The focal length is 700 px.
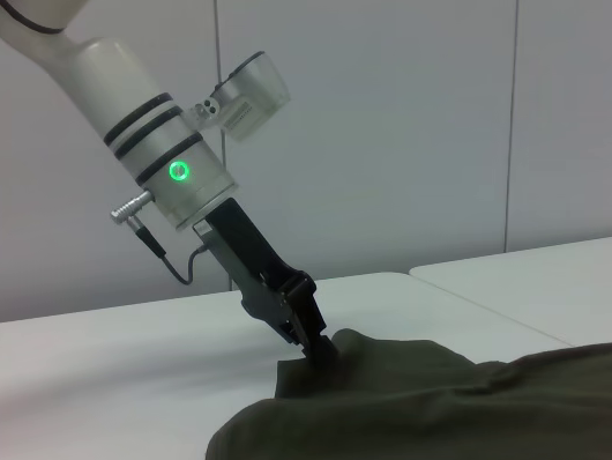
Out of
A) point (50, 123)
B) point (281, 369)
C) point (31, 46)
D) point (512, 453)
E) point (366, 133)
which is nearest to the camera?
point (512, 453)

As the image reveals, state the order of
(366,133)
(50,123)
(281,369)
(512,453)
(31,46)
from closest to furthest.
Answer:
1. (512,453)
2. (31,46)
3. (281,369)
4. (50,123)
5. (366,133)

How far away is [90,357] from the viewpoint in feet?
2.081

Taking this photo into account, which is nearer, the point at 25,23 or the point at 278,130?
the point at 25,23

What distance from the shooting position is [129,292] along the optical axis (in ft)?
2.734

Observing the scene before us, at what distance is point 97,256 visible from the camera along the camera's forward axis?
2.664 ft

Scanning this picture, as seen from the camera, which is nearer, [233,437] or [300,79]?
[233,437]

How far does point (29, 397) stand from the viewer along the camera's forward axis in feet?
1.826

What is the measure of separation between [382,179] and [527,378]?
0.412 meters

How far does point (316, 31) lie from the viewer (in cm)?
84.1

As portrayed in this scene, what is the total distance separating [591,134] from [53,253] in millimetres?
747

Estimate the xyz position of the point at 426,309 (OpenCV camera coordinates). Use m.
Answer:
(0.129, 0.085, 0.744)

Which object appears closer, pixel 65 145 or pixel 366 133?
pixel 65 145

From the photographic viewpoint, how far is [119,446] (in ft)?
1.561

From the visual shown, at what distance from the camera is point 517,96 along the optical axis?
95.6cm

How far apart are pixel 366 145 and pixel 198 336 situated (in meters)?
0.355

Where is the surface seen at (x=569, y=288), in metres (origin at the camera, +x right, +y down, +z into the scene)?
(0.303, 0.067, 0.805)

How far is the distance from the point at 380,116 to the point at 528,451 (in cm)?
53.8

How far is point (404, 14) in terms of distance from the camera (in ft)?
2.864

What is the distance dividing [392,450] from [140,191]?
0.480 metres

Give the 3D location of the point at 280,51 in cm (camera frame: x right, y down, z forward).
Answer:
(-3.1, -21.1, 83.1)

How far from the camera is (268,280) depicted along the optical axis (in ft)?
1.776

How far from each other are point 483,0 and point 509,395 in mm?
574
